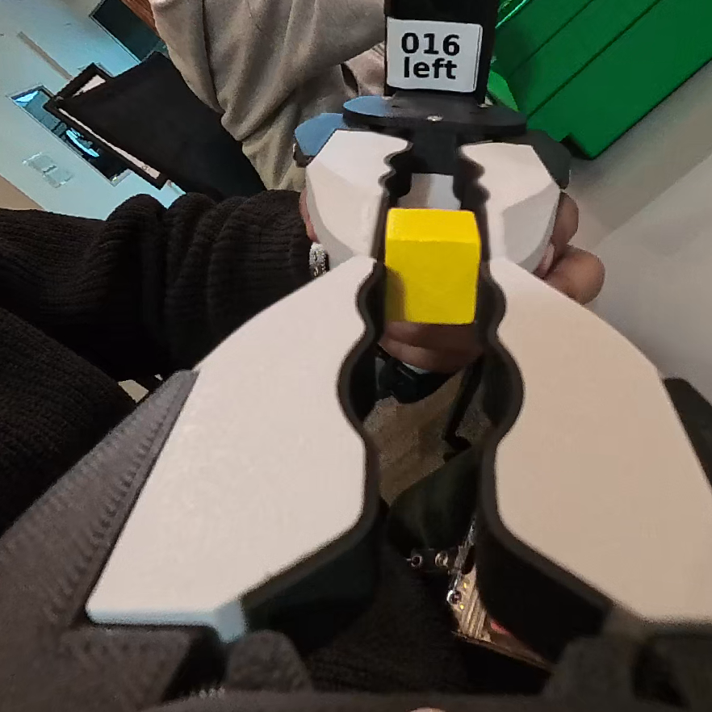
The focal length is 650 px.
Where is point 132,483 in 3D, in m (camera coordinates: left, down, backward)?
(0.025, 0.014, -0.083)

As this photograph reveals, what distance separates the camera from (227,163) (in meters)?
1.294

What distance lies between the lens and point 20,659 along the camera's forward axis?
2.62 inches

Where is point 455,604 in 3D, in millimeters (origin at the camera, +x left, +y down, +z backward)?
(-50, 115, -314)

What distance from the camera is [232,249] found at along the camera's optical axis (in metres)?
0.414

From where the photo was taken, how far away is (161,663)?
65 mm

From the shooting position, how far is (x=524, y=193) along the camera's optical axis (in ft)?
0.573

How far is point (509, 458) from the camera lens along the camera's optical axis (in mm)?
82

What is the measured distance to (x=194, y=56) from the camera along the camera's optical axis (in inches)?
37.12

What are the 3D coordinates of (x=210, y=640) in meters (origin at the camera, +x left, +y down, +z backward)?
(0.013, 0.027, -0.068)

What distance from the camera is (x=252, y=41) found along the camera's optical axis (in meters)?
0.905

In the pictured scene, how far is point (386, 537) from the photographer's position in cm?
38.6
